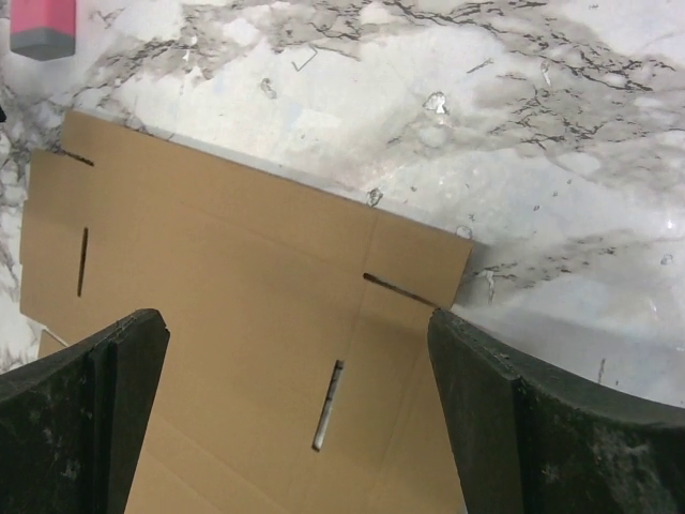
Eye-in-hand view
Question: Looking at this photo, what's the depth of the point at (292,45) in cm? Answer in JSON.
Answer: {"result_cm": 22.0}

Question: Tell me how much more distant the point at (208,287) is than the point at (85,416). I need it in cm. Answer in JSON.
Answer: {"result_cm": 15.6}

Question: Please tell me the depth of the point at (542,39) as seen from the camera. I need it in cm. Answer in JSON.
Answer: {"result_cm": 17.2}

Question: Estimate how far the point at (85,416) lies from the point at (182,214) in the physical scene. I need it in cm. Answer in JSON.
Answer: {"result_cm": 17.0}

Question: How far from the camera would you say the point at (47,26) is in cm? Answer in JSON.
Answer: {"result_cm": 27.7}

Question: Which one is more in the foreground, the point at (39,55) or the point at (182,214)? Answer in JSON.
Answer: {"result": "point at (182,214)"}

